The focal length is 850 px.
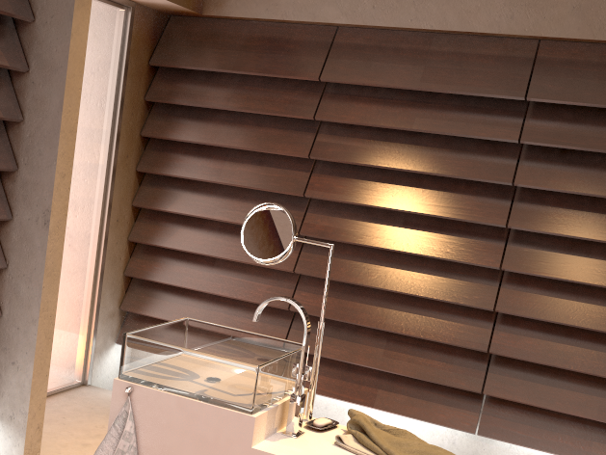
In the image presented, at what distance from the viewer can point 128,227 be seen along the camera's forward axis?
4577 mm

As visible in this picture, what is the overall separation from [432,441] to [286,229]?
6.81 ft

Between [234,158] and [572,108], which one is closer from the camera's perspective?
[572,108]

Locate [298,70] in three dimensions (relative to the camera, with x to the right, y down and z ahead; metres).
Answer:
(-0.02, -0.77, 4.19)

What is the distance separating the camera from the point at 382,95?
4094 mm

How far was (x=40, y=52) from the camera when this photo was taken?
3.19 meters

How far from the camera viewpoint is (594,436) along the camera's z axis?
375 cm

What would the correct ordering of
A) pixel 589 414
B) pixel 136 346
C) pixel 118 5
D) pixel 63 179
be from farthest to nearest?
pixel 118 5 → pixel 589 414 → pixel 63 179 → pixel 136 346

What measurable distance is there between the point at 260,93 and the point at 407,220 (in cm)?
98

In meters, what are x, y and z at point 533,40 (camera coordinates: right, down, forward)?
(1.05, -0.85, 3.90)

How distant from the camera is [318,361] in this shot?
2402 mm

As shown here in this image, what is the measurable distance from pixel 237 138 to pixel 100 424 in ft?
5.05

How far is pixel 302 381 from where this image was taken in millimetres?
2263

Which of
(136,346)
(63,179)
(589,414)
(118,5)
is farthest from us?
(118,5)

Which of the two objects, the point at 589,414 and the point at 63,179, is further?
the point at 589,414

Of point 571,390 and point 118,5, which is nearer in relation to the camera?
point 571,390

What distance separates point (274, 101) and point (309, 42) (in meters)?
0.34

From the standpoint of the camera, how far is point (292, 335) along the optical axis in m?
4.26

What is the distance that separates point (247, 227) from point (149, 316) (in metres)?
2.19

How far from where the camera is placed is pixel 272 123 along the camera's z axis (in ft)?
14.2

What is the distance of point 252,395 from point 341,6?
8.31 feet

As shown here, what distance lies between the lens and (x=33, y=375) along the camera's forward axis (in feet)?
10.7

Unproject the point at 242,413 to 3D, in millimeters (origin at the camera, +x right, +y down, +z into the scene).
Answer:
(-153, 465, 2154)
